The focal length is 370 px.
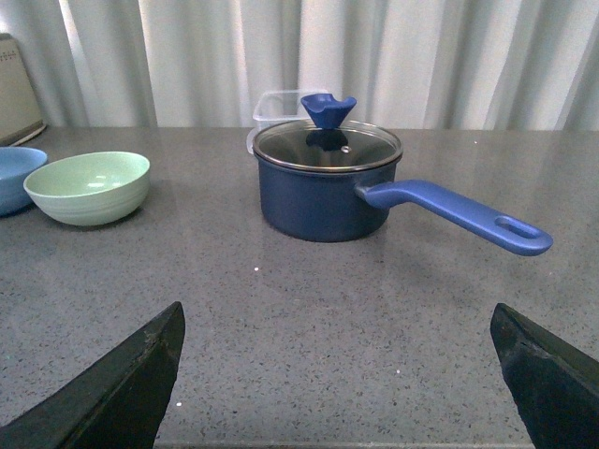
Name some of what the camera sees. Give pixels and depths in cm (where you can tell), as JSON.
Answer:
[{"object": "blue bowl", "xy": [13, 177], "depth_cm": 42.4}, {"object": "green bowl", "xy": [89, 188]}]

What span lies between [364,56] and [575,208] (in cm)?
45.8

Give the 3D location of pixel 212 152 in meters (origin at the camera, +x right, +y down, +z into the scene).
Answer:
(-0.155, -0.137, 0.662)

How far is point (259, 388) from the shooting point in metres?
0.256

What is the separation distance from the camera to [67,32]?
0.706 metres

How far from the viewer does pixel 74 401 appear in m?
0.065

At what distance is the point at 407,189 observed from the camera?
319 mm

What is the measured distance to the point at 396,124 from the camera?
780 millimetres

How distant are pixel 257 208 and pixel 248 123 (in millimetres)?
372

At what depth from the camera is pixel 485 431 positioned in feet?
0.755

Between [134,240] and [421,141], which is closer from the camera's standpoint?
[134,240]

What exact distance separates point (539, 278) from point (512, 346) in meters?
0.324

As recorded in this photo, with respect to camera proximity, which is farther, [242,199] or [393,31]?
[393,31]

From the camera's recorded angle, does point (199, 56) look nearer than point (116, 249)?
No

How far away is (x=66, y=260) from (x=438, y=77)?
0.706 meters

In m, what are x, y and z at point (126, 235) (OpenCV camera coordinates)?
(-0.198, 0.007, 0.425)

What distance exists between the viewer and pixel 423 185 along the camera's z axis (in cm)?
31.9

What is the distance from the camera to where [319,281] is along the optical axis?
1.163 feet
